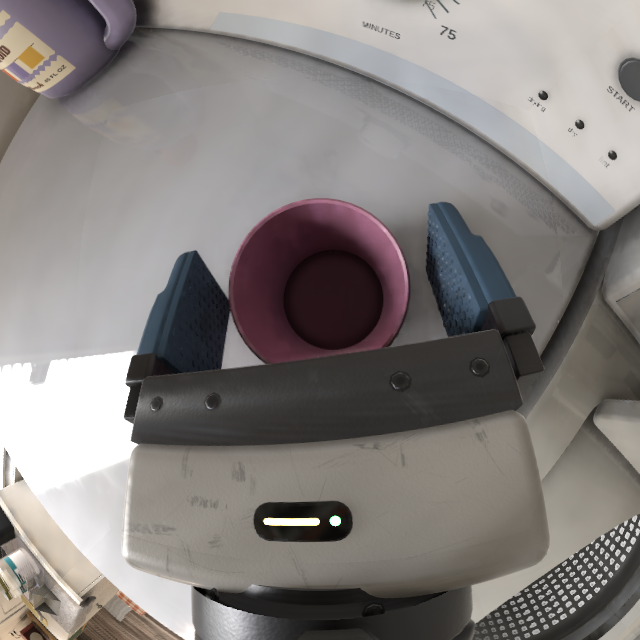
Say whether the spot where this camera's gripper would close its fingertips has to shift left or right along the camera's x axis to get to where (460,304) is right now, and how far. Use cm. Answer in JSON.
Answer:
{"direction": "right", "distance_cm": 4.6}

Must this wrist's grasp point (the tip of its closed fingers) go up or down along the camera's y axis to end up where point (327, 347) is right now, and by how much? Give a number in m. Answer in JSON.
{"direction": "down", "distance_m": 0.041}

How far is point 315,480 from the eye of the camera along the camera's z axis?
0.05 meters

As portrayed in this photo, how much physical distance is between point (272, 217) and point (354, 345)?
84mm

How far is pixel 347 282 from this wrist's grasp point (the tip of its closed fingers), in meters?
0.04

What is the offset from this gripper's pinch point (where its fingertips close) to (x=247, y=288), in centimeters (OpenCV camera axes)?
(-2.9, 1.3, -0.1)

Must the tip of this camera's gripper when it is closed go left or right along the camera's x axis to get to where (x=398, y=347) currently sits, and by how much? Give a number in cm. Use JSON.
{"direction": "right", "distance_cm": 1.9}

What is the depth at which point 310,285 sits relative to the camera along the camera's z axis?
6.76 inches

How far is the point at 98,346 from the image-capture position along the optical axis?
19.7cm

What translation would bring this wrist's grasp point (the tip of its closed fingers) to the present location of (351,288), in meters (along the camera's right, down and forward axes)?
(0.019, 0.009, 0.040)

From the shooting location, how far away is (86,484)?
0.666ft

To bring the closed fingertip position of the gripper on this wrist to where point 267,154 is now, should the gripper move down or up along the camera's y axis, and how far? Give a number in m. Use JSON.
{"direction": "up", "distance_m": 0.081}

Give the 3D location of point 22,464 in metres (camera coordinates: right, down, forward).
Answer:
(-0.367, 0.178, 0.224)

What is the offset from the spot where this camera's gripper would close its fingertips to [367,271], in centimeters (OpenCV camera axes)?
(2.8, 0.0, 3.8)

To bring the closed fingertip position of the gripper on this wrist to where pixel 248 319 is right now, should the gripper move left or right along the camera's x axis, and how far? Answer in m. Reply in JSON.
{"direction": "left", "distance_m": 0.028}

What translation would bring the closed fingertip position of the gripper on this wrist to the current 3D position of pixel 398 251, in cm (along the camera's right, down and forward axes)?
(2.9, 0.2, -2.3)

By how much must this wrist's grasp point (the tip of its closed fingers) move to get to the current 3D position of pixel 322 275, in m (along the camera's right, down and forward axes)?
(0.003, 0.002, 0.042)

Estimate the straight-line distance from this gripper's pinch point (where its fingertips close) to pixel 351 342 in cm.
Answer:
5.8

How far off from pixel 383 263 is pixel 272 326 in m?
0.06

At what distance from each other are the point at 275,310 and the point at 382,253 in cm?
6.3
